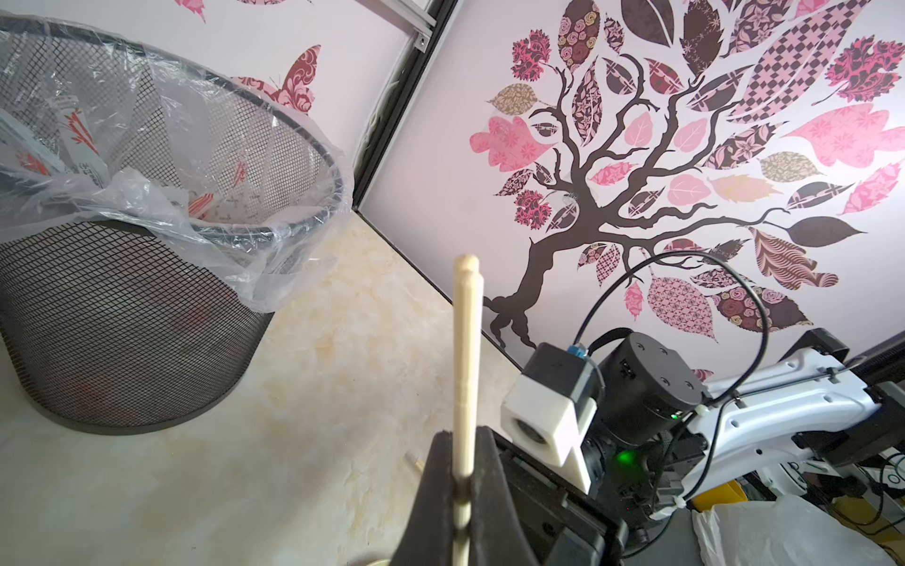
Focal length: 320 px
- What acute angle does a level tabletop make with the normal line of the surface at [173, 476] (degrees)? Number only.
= 90
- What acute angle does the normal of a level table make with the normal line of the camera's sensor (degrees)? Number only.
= 61
